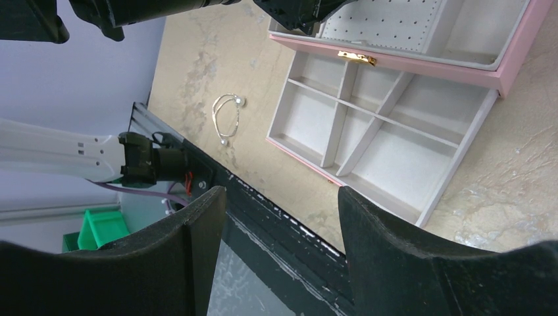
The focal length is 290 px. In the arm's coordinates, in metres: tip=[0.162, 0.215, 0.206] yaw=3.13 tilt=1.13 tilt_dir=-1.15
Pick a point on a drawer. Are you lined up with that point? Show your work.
Drawer: pixel (378, 125)
Where the gripper would land if lowered straight down: (405, 186)
Error right in the picture ≈ -0.023 m
Error up in the picture ≈ 0.065 m
Picture right, in the arm's axes = (cos(yaw), sin(yaw)) = (cos(3.13), sin(3.13)) = (-1.000, 0.012)
Picture up, in the arm's axes = (-sin(yaw), cos(yaw)) = (-0.012, -1.000)
Move = error right · picture right + error up · picture up = -0.023 · (-1.000, 0.012) + 0.065 · (-0.012, -1.000) = (0.022, -0.065) m
New position = tip + move = (0.162, 0.215) + (0.022, -0.065) = (0.184, 0.150) m
Length of the move = √(0.022² + (-0.065)²) = 0.069 m
Lined up (within 0.02 m)? 0.069 ≥ 0.02, so no
